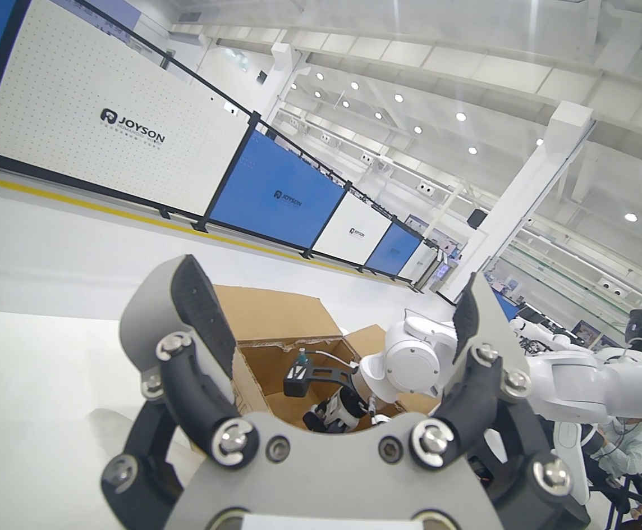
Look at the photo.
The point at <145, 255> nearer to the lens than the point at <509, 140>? yep
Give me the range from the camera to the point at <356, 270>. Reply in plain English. Estimated at 4.57 m.
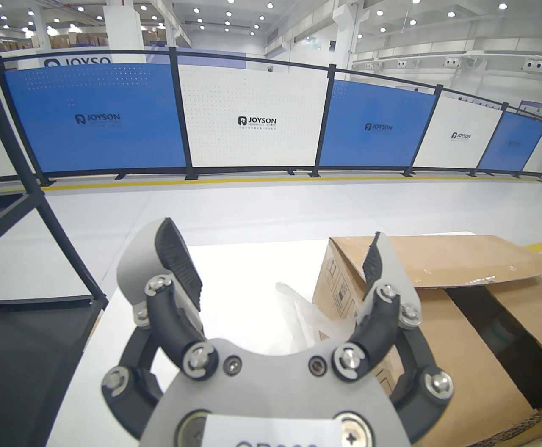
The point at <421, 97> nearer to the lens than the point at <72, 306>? nope
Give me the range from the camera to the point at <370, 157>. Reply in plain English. Estimated at 2.72 m.
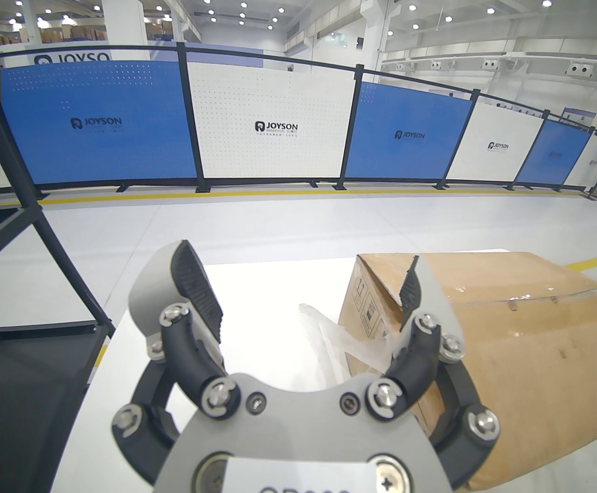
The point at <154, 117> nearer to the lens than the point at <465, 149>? yep
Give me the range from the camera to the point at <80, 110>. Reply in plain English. Estimated at 1.62 m.
